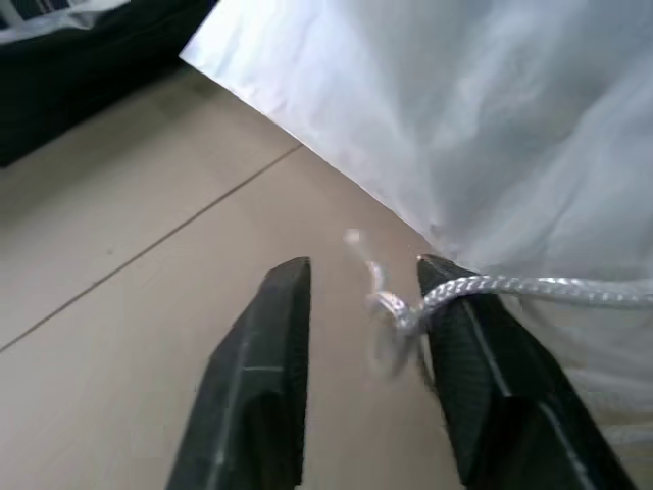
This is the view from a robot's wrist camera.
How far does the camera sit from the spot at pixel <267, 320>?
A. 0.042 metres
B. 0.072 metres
B

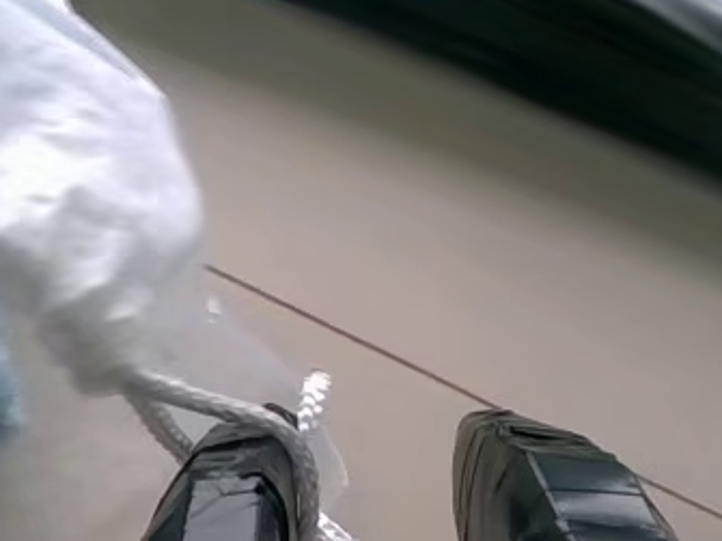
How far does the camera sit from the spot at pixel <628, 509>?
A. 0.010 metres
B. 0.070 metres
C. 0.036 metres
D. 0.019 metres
B

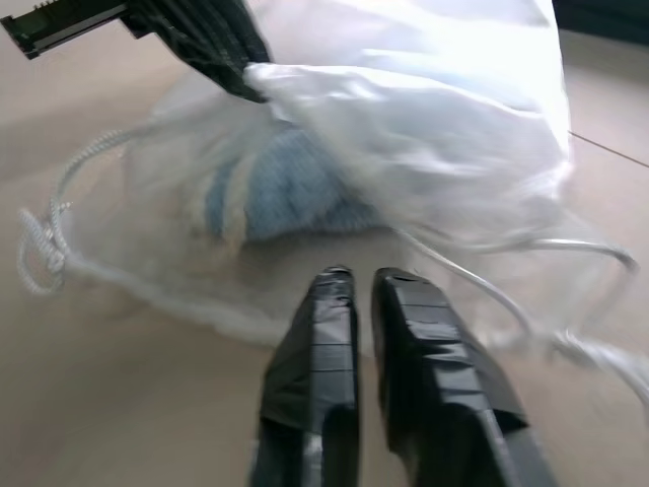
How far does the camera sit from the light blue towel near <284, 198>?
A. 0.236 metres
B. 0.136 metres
B

